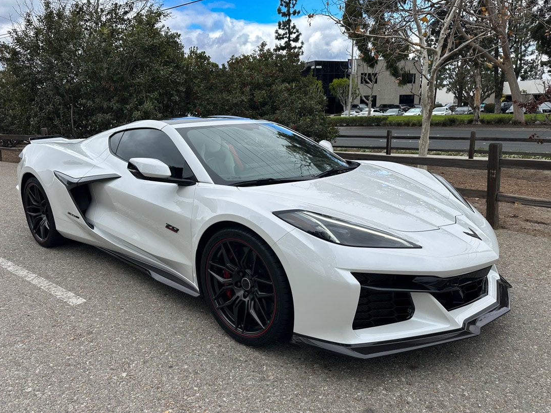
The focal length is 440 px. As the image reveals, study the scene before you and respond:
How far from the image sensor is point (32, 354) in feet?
8.69

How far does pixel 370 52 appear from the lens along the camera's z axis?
10001 millimetres

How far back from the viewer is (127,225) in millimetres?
3466

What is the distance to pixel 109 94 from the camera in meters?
10.2

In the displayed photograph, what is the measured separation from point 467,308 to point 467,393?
447mm

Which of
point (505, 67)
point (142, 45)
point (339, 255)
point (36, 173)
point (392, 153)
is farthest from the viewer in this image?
point (505, 67)

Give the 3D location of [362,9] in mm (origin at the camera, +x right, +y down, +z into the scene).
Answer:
(1768, -4026, 8948)

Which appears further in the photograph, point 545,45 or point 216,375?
point 545,45

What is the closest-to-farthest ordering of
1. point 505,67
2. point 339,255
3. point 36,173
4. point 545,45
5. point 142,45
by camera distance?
point 339,255
point 36,173
point 142,45
point 505,67
point 545,45

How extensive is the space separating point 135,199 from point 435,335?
229cm

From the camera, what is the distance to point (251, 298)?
262 centimetres

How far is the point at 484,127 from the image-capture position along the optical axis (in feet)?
97.3

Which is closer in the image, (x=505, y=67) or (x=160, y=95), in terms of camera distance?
(x=160, y=95)

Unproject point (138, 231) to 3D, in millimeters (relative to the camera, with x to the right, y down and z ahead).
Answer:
(-1050, 195, 3363)

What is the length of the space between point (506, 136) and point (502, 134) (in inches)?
81.2

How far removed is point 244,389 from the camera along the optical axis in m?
2.30

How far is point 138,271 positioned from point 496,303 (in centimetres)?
292

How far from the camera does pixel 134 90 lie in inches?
386

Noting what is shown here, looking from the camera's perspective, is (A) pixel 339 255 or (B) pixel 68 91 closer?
(A) pixel 339 255

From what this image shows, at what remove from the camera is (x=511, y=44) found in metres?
27.6

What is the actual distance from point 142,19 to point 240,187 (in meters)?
9.18

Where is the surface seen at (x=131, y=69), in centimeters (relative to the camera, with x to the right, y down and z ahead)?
(-325, -309, 987)

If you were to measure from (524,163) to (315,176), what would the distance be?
3.35 m
